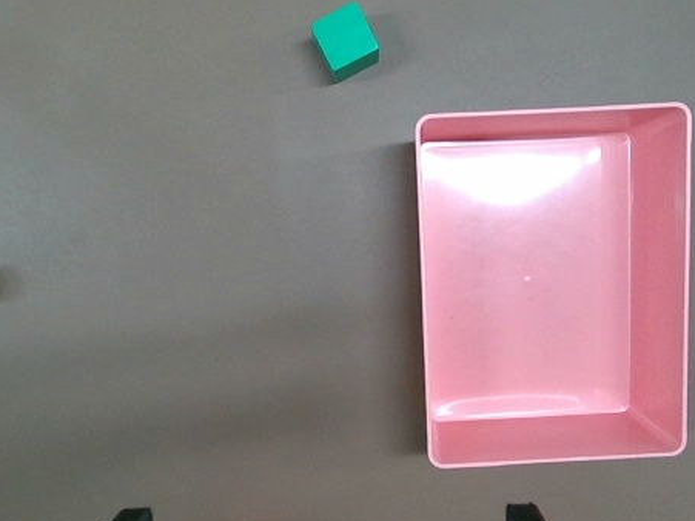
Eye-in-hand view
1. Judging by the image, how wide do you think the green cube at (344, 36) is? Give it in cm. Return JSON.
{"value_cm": 5.0}
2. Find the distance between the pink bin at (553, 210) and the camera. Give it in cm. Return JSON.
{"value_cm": 61.9}
